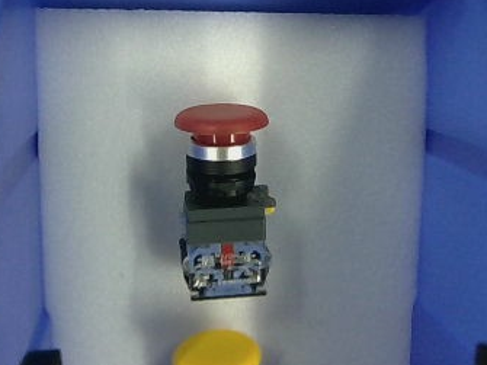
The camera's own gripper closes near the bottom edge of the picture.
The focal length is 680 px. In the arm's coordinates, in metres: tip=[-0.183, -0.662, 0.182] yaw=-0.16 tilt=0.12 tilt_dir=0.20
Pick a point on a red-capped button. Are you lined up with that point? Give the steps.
Red-capped button: at (223, 122)
Where the gripper would land: (213, 244)
Offset right in the picture ≈ 0.004 m
Offset up in the picture ≈ 0.049 m
Picture right, in the arm's axes = (cos(yaw), sin(yaw)) = (cos(-0.16), sin(-0.16)) = (0.987, -0.159)
Picture up, in the arm's axes = (-sin(yaw), cos(yaw)) = (0.159, 0.987)
Move = offset right × picture right + offset up × picture up = 0.004 × (0.987, -0.159) + 0.049 × (0.159, 0.987) = (0.012, 0.048) m
Target = tip + move = (-0.183, -0.662) + (0.012, 0.048) = (-0.171, -0.614) m
Length of the move = √(0.012² + 0.048²) = 0.049 m
Lined up (within 0.02 m)? 0.049 ≥ 0.02, so no
